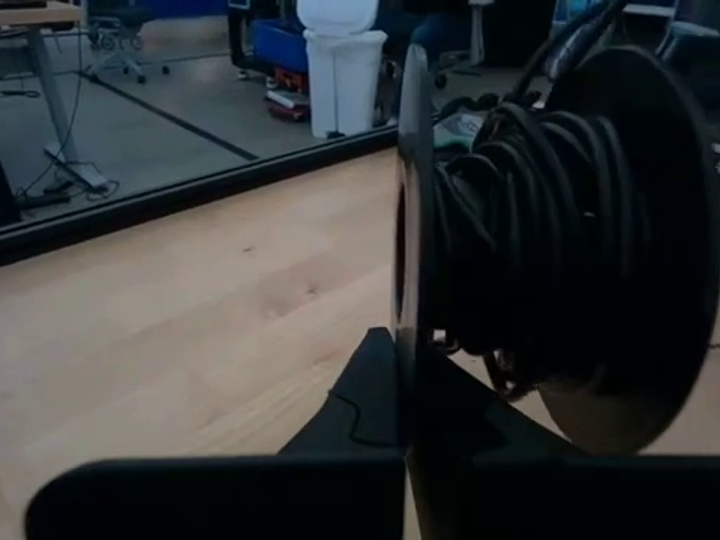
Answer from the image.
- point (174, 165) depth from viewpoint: 2.54 m
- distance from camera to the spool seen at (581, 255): 0.09 m
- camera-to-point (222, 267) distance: 0.34 m
